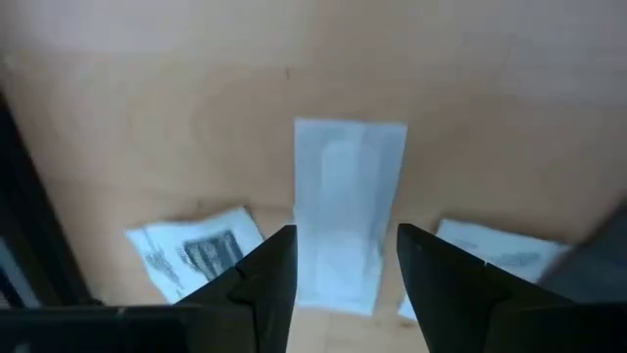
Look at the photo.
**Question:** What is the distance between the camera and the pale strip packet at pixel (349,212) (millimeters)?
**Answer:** 114 mm

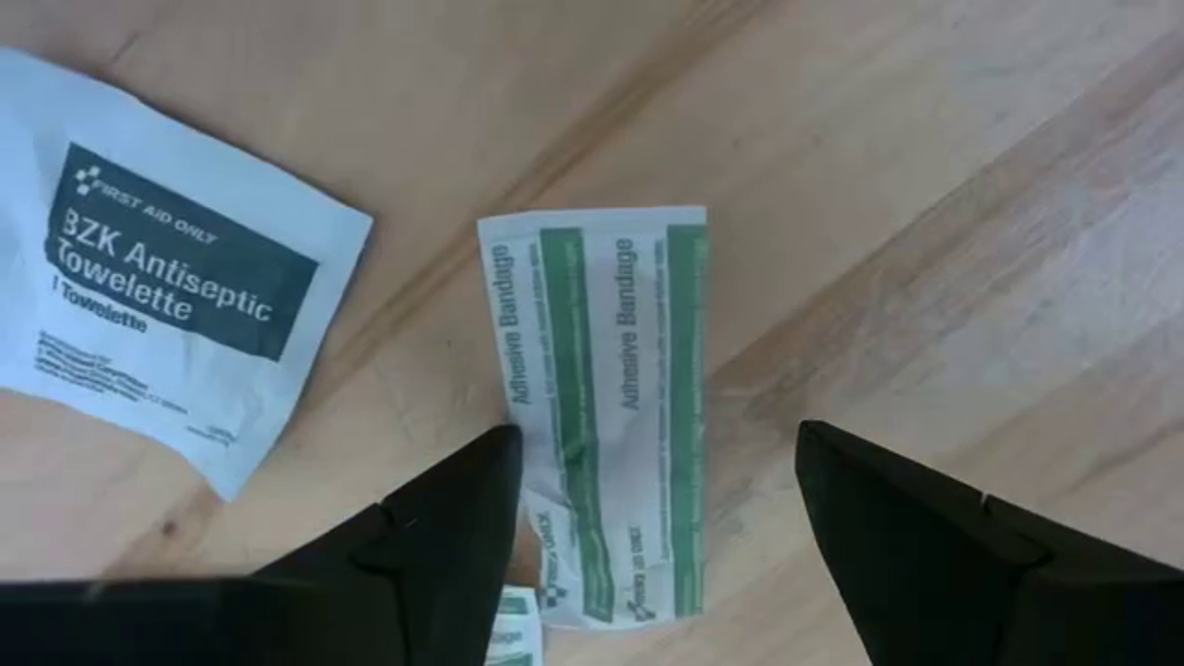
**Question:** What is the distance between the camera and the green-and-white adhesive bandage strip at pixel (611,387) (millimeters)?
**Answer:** 101 mm

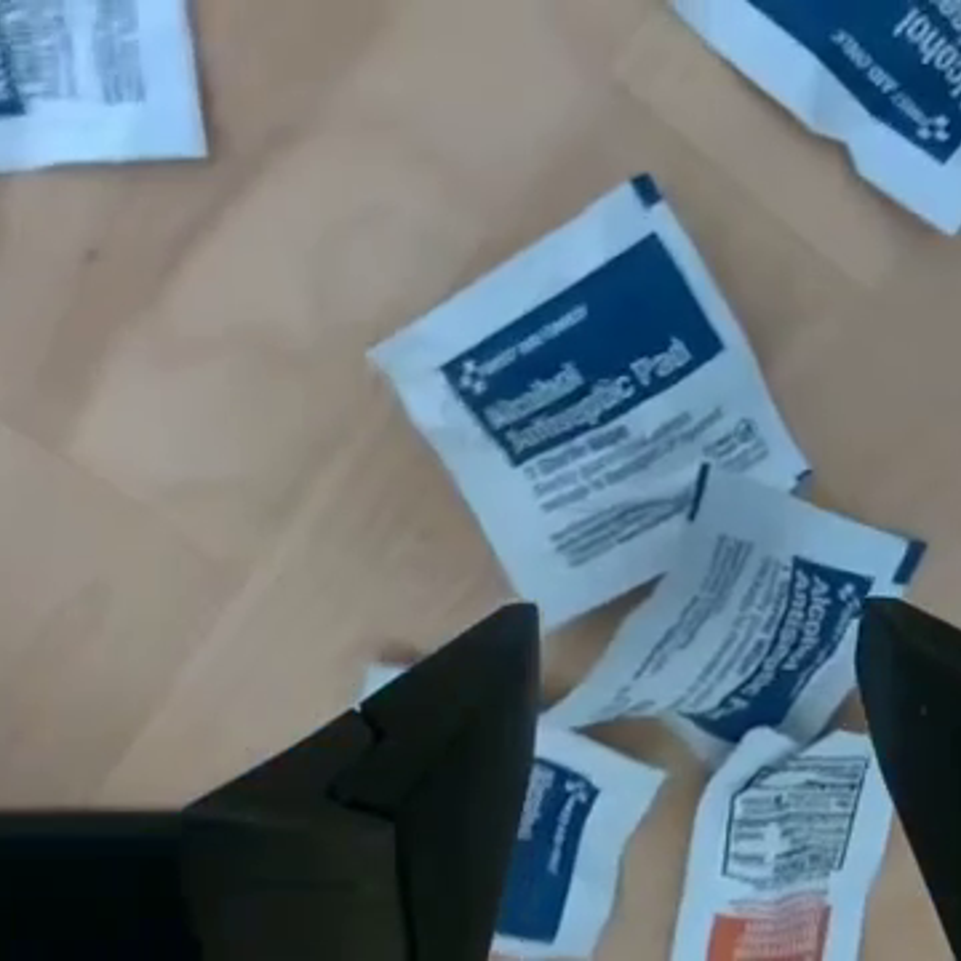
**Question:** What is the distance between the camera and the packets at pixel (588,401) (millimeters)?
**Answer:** 125 mm

